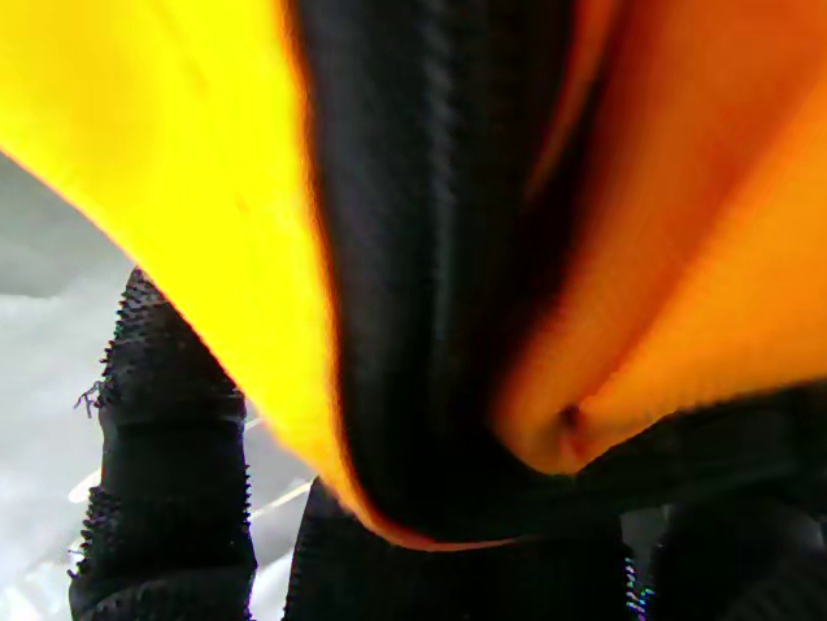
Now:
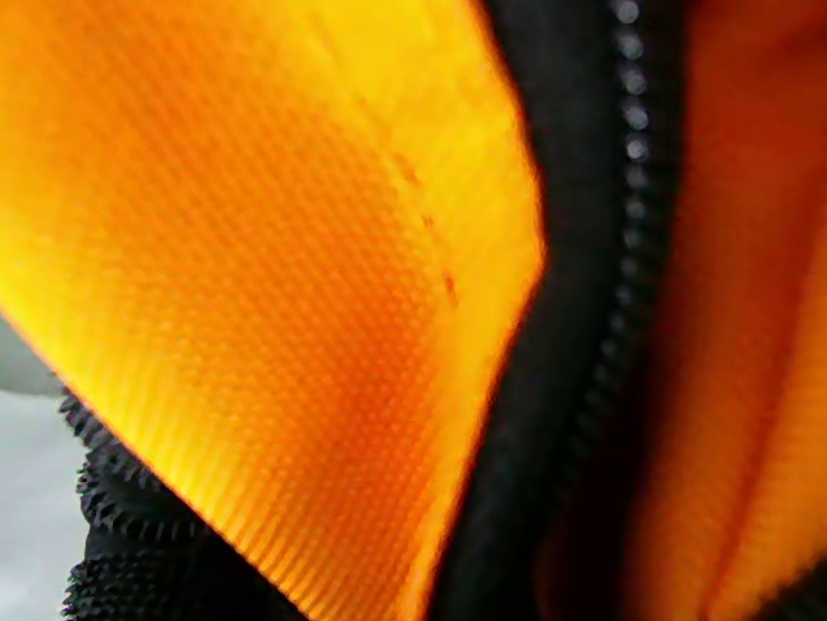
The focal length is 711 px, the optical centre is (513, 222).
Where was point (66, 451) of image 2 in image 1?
[56, 349]
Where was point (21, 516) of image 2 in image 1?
[16, 413]
